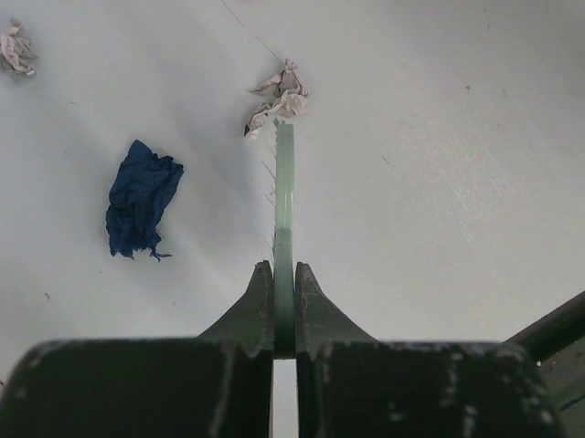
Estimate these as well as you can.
lens-to-spot at pixel (122,378) distance ... 4 cm.
lens-to-spot at pixel (94,163) distance ... 36 cm.
lens-to-spot at pixel (569,297) distance ... 38 cm.
lens-to-spot at pixel (353,199) distance ... 36 cm.
